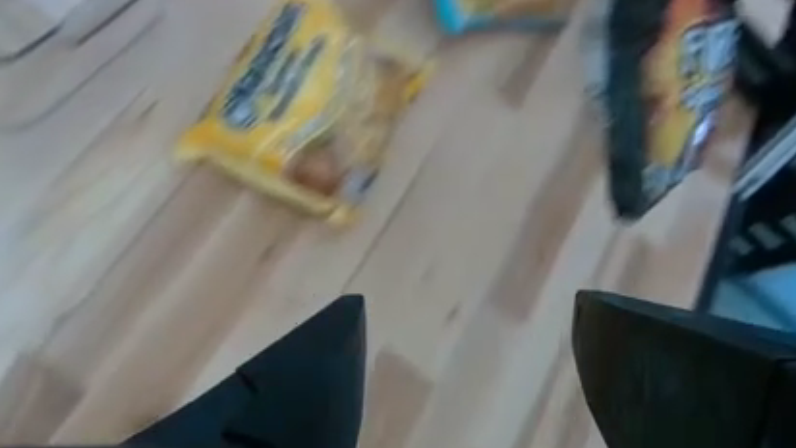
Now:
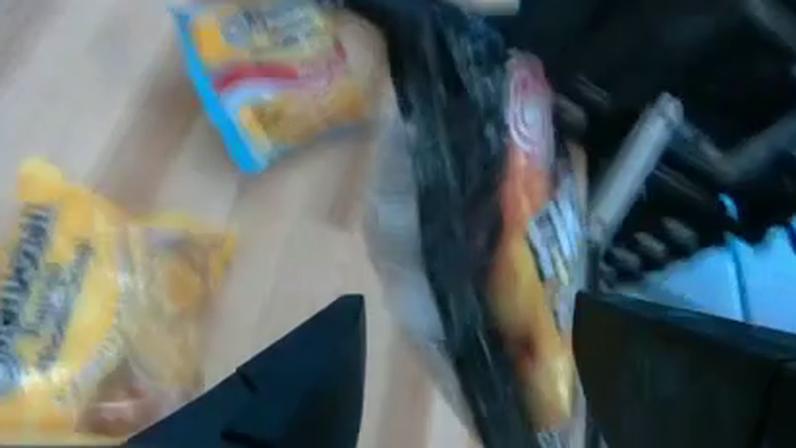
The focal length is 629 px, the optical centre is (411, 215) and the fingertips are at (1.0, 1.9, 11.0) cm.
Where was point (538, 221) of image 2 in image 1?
[694, 36]
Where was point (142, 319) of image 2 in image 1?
[347, 107]
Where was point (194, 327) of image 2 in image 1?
[383, 128]
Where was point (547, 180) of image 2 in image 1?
out of view
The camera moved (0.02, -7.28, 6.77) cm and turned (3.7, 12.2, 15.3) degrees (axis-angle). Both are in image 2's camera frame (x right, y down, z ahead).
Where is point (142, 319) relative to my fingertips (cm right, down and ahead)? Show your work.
Match in image 1: (347, 107)
Lens distortion: small
With the camera's turn undone = (347, 107) rotated by (-3.7, -12.2, -15.3) degrees = (187, 184)
Disparity in y = 184 - 319 = -135 px
Pixels from centre = 184 - 215 = -31 px
Depth = (focal length * move down - pixels from centre * move ahead) / disparity = (629 * (-7.28) - (-31) * 6.77) / (-135) = (-4579.12 - (-209.87)) / (-135) = -4369.25 / (-135) = 32.4 cm
Right of the camera = (x - centre x) * depth / focal length = (142 - 411) * 32.4 / 629 = -13.9 cm
Down from the camera = (y - centre y) * depth / focal length = (319 - 215) * 32.4 / 629 = 5.4 cm
Offset = (right, down, depth) - fingertips = (-13.9, 5.4, 32.4) - (1.0, 1.9, 11.0) = (-14.9, 3.5, 21.4) cm
Between the fingers? no
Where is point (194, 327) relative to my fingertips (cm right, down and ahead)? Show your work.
Match in image 1: (383, 128)
Lens distortion: small
With the camera's turn undone = (383, 128) rotated by (-3.7, -12.2, -15.3) degrees = (230, 195)
Disparity in y = 195 - 327 = -132 px
Pixels from centre = 195 - 215 = -20 px
Depth = (focal length * move down - pixels from centre * move ahead) / disparity = (629 * (-7.28) - (-20) * 6.77) / (-132) = (-4579.12 - (-135.4)) / (-132) = -4443.72 / (-132) = 33.7 cm
Right of the camera = (x - centre x) * depth / focal length = (194 - 411) * 33.7 / 629 = -11.6 cm
Down from the camera = (y - centre y) * depth / focal length = (327 - 215) * 33.7 / 629 = 6.0 cm
Offset = (right, down, depth) - fingertips = (-11.6, 6.0, 33.7) - (1.0, 1.9, 11.0) = (-12.6, 4.1, 22.7) cm
Between the fingers? no
